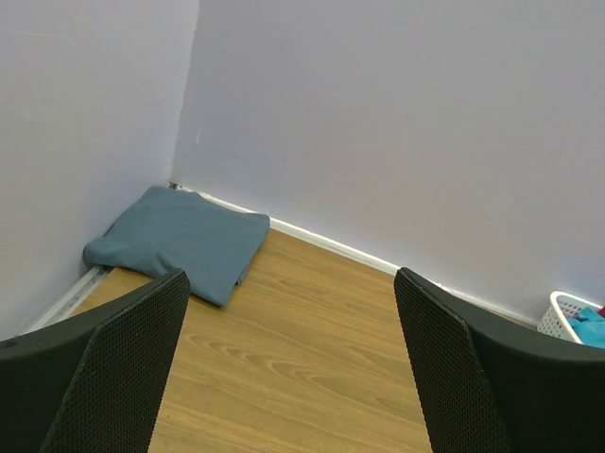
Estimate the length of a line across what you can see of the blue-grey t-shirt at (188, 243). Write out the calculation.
Actual size ≈ 22.6 cm
Edge pixels: (115, 221), (249, 262)
Apparent size = √((249 - 115)² + (262 - 221)²) = 140 px
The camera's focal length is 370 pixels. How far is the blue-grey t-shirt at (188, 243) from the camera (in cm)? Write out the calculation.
Depth = focal length × actual size / apparent size = 370 × 22.6 / 140 = 59.7 cm
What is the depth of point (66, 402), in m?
0.075
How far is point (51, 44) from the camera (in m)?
0.346
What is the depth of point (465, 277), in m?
0.792
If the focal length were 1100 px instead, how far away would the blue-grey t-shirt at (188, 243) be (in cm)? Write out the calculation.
Depth = focal length × actual size / apparent size = 1100 × 22.6 / 140 = 177.6 cm
